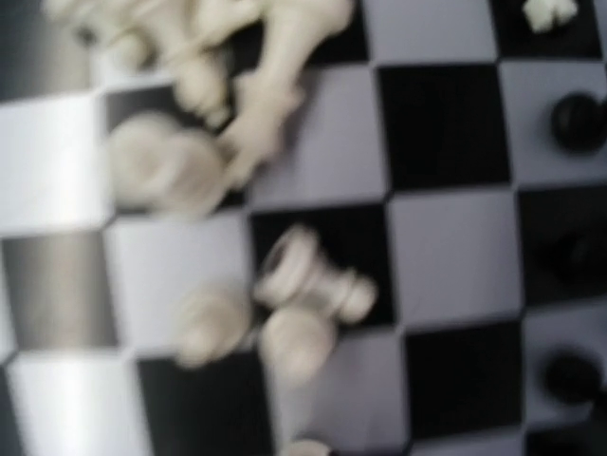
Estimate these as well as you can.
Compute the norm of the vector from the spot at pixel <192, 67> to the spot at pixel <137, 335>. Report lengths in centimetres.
~6.2 centimetres
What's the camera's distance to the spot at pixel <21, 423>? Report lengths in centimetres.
The depth is 10.9 centimetres.
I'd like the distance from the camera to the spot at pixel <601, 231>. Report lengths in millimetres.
112 millimetres from the camera.
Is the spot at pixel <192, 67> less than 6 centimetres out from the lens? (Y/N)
N
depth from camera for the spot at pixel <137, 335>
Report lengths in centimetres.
Depth: 10.9 centimetres.
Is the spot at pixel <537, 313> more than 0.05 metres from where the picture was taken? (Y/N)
Y
